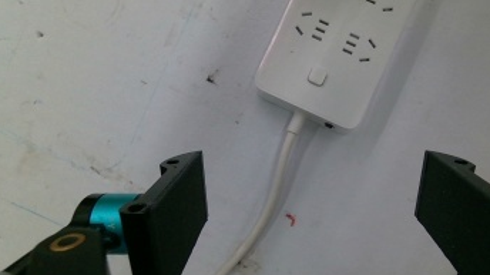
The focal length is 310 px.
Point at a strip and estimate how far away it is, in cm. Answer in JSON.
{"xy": [346, 54], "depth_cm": 23.2}
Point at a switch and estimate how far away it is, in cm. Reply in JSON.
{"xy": [315, 76], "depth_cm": 23.0}
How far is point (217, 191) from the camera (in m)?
0.26
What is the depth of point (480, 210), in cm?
7.9
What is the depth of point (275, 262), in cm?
26.2
